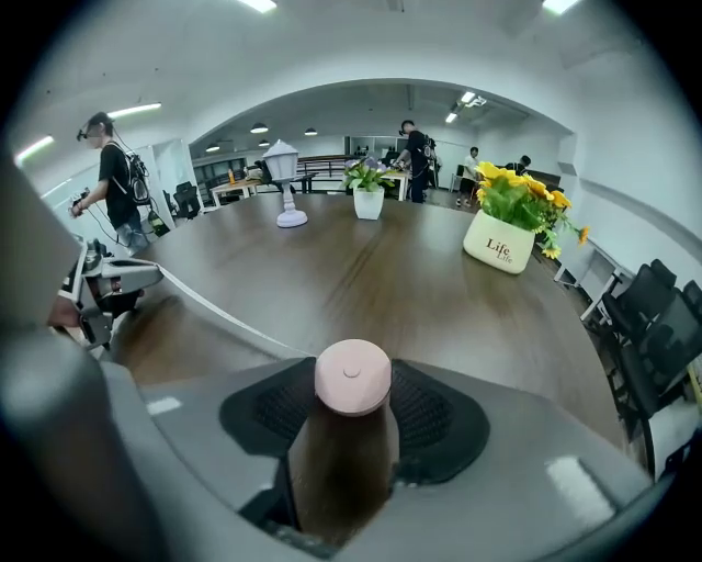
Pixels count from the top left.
> Where in the image do you see the pink tape measure, and how far from the camera (in cm)?
(353, 375), 9 centimetres
